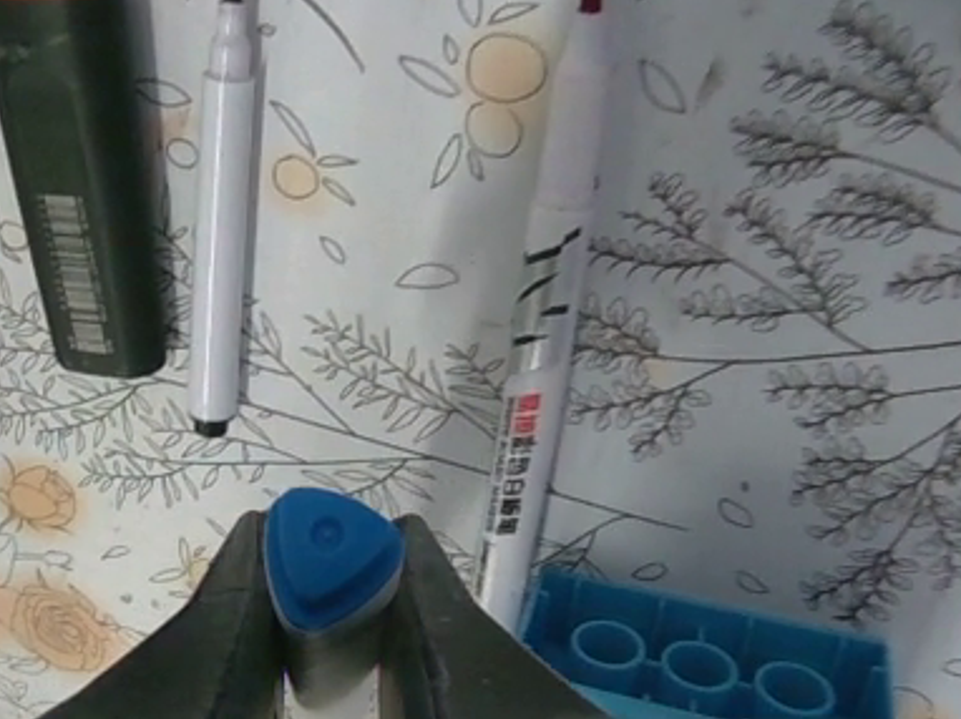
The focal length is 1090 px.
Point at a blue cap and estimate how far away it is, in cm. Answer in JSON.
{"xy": [333, 544], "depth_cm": 11.9}
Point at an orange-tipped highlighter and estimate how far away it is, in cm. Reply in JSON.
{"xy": [51, 11], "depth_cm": 17.7}
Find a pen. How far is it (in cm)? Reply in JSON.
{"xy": [230, 79], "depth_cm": 18.3}
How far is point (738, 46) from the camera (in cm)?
15.9
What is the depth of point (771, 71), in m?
0.160
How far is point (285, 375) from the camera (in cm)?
21.4
